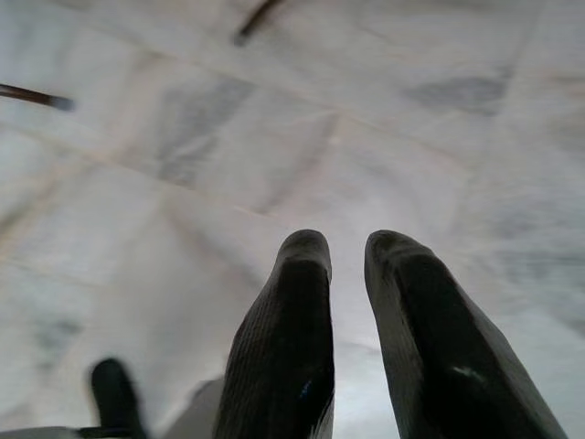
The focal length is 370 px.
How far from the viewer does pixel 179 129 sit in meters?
0.78

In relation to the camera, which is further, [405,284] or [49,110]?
[49,110]

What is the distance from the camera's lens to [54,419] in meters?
0.63

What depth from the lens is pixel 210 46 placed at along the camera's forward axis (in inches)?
32.20

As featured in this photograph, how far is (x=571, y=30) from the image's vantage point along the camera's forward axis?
31.53 inches

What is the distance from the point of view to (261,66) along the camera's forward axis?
0.81m

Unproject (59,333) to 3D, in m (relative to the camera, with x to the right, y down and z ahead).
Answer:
(-0.433, 0.216, 0.677)

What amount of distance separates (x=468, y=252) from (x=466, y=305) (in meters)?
0.71

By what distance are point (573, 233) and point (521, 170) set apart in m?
0.16

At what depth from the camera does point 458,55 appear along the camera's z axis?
2.625ft

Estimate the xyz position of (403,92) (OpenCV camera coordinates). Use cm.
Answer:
(23.5, -26.5, 78.8)

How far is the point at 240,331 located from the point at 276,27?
87.9cm

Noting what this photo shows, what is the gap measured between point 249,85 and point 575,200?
0.72 m

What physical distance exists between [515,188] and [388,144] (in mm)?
277

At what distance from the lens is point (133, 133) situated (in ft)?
2.58

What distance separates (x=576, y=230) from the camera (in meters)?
0.74

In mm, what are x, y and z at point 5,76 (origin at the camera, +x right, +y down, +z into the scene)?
(-650, -316, 826)

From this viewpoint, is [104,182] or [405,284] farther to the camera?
[104,182]

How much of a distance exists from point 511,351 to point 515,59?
932 millimetres

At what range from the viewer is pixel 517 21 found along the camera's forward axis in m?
0.81

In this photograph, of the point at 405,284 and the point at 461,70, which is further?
the point at 461,70
